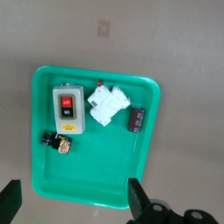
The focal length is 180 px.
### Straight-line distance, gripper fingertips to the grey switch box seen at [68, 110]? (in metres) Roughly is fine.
0.21 m

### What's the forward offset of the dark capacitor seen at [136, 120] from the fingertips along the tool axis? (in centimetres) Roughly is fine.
22 cm

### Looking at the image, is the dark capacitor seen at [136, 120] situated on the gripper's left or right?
Right

